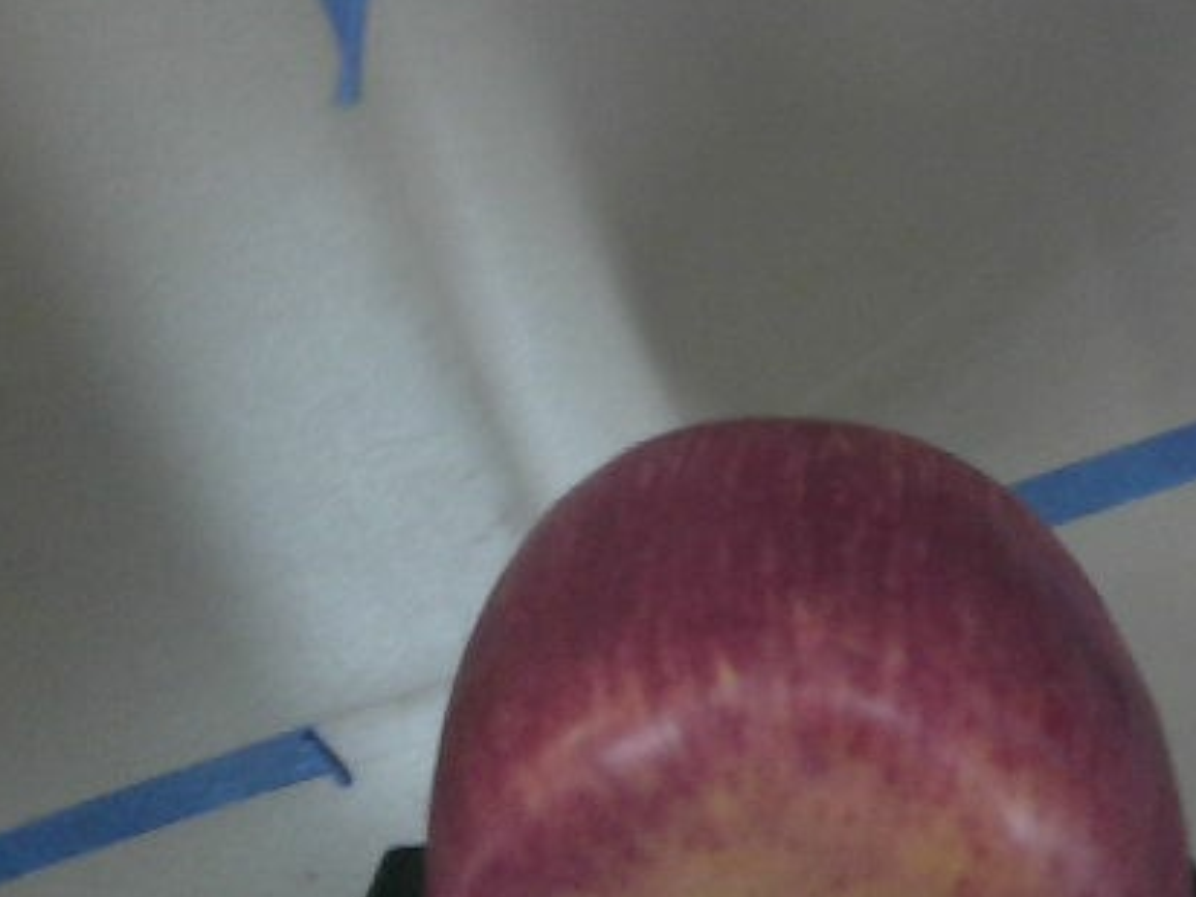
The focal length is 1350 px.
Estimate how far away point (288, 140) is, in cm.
20.1
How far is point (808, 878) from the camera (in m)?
0.113
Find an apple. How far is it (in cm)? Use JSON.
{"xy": [805, 822], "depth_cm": 11.1}
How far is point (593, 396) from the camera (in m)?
0.214
